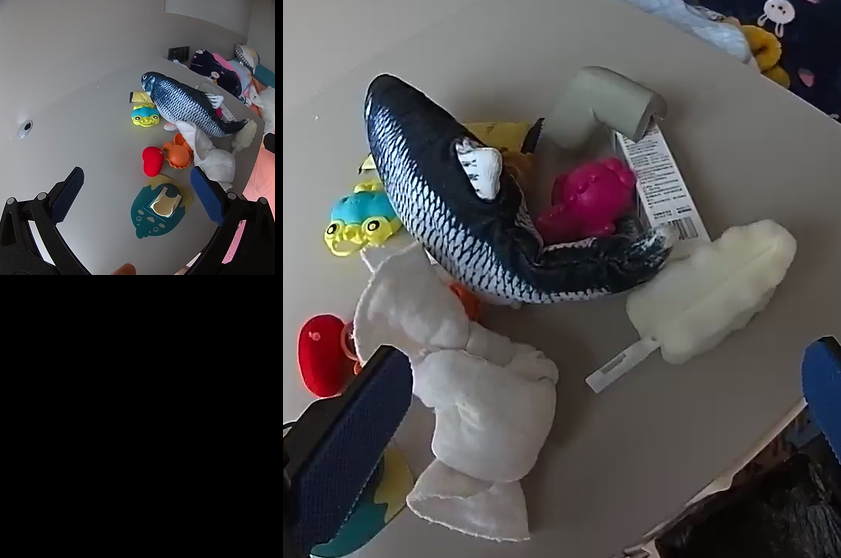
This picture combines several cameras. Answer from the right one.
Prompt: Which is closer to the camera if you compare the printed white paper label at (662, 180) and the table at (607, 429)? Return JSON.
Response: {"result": "table"}

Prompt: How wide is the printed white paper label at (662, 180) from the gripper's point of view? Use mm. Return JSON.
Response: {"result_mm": 28}

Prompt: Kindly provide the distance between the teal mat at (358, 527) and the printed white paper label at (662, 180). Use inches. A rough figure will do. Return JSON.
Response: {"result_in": 10}

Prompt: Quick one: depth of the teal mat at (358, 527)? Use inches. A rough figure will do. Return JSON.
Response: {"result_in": 7}

